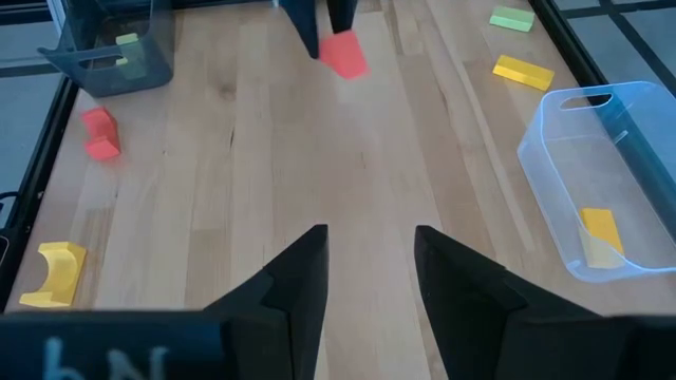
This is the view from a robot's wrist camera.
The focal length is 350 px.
* **Hand cam up/down from the gripper axis for the red block at pixel (x=341, y=54):** Up.
